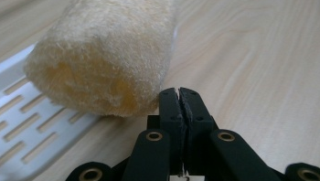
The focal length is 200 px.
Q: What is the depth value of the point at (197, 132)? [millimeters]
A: Depth: 77 millimeters.
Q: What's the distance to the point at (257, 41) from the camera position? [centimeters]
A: 17.8 centimeters from the camera.
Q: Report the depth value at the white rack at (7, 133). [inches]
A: Roughly 4.6 inches from the viewpoint.
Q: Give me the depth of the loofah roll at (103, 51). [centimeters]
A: Roughly 7.8 centimeters from the viewpoint.
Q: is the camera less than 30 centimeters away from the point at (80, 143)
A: yes
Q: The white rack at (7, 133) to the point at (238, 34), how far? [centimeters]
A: That's roughly 19.0 centimeters.
